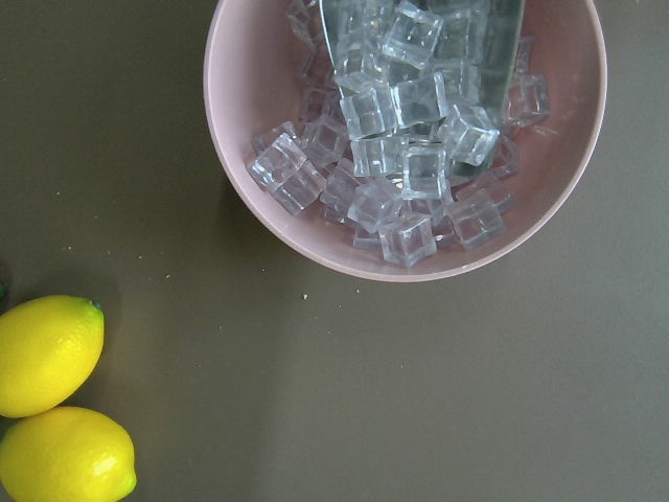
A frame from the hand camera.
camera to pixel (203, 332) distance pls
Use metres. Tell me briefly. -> Pixel (203, 332) lies at roughly 0.345 m from the camera.
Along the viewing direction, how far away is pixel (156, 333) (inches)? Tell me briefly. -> The camera is separated from pixel (156, 333) by 13.6 in.
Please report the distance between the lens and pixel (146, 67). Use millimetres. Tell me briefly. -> From the lens, pixel (146, 67) is about 339 mm away.
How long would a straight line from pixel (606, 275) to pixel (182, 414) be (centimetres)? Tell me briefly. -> The Euclidean distance from pixel (606, 275) to pixel (182, 414) measures 31.5 cm.
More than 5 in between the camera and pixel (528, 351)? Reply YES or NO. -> YES.
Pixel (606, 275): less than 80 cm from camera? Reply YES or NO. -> YES.
